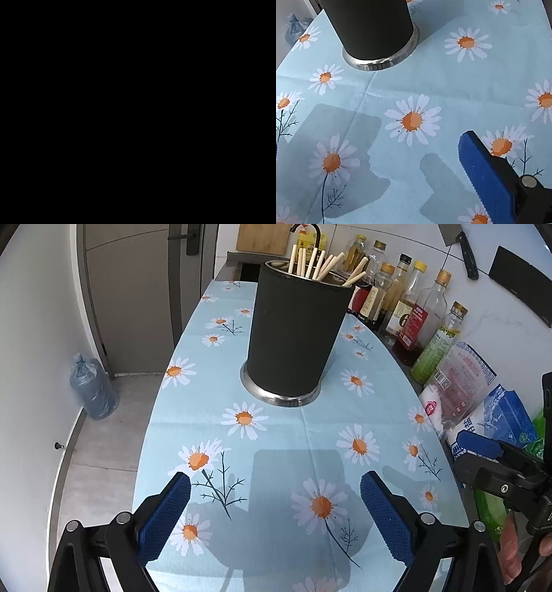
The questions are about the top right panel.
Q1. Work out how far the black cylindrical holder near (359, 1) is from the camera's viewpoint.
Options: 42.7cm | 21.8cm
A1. 21.8cm

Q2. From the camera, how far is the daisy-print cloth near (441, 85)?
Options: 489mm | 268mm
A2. 268mm

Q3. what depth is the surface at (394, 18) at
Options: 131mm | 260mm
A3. 260mm

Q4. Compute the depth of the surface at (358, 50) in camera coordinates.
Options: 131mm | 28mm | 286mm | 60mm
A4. 286mm

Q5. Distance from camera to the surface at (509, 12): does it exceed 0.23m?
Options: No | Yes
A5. Yes

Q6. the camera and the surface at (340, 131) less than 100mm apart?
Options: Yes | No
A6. No

